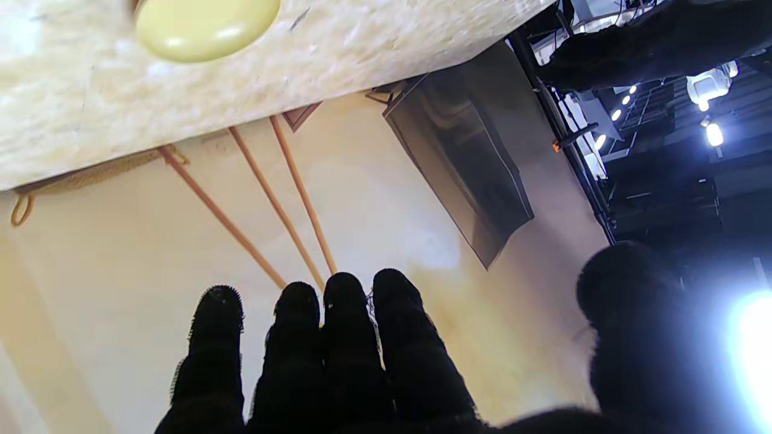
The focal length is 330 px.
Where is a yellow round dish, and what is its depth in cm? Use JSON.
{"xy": [204, 24], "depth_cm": 22.8}
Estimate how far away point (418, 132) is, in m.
0.718
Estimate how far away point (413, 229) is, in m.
0.614
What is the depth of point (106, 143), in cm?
35.1
